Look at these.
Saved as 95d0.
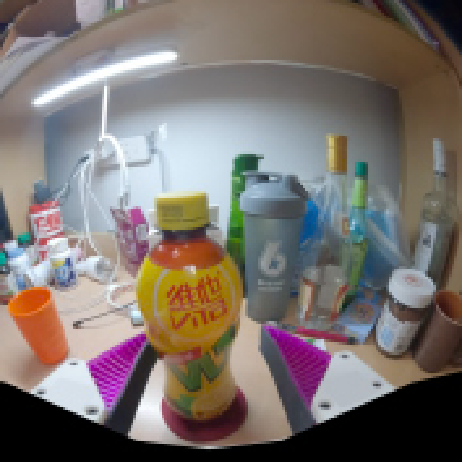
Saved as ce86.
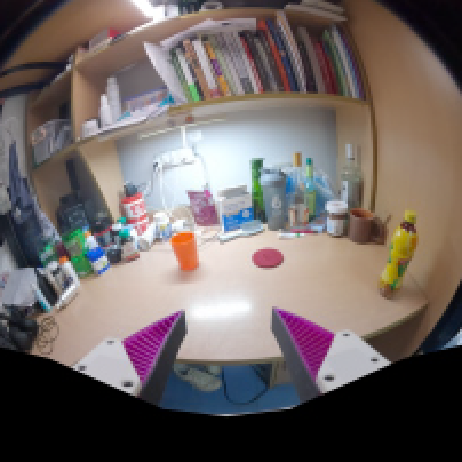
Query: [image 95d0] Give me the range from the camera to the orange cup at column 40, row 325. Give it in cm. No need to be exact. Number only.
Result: 18
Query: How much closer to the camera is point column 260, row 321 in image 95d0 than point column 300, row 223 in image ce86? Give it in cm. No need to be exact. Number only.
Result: 35
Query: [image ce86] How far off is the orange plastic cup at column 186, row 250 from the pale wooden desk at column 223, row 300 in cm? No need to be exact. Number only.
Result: 18
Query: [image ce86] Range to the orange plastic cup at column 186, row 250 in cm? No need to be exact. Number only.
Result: 54
